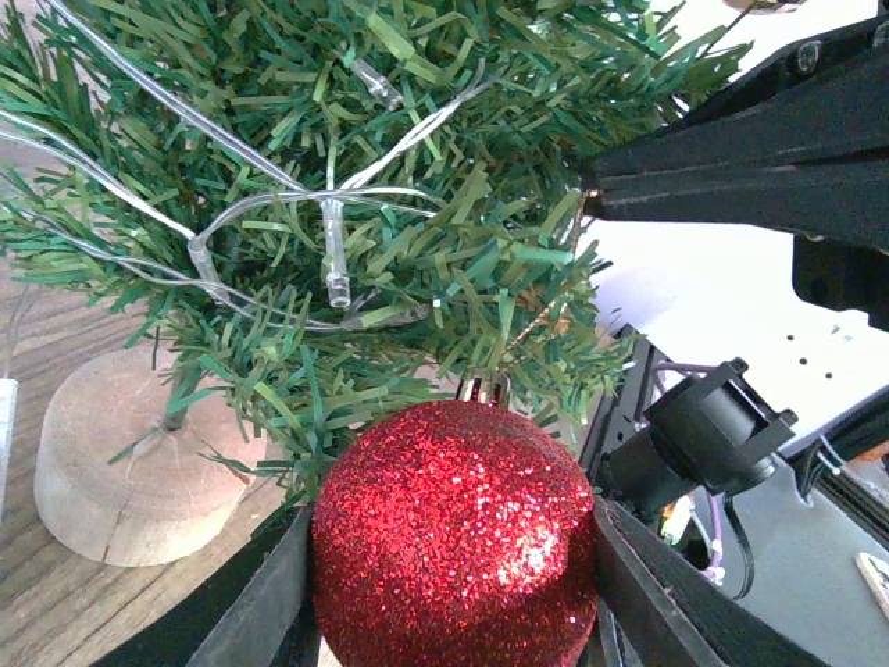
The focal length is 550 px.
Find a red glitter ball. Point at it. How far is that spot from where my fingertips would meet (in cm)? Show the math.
Where the fingertips would meet: at (453, 536), depth: about 9.5 cm
Red glitter ball: at (452, 520), depth: about 7.3 cm
Ahead = object depth - fingertip depth = 7.3 - 9.5 = -2.2 cm
Right of the fingertips: about 0.0 cm
Down from the fingertips: about -1.0 cm
Total distance = sqrt(ahead^2 + right^2 + down^2) = sqrt((-2.2)^2 + 0.0^2 + (-1.0)^2) = 2.4 cm
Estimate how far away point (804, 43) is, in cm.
12.7
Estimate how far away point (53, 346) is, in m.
0.30
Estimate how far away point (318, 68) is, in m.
0.12
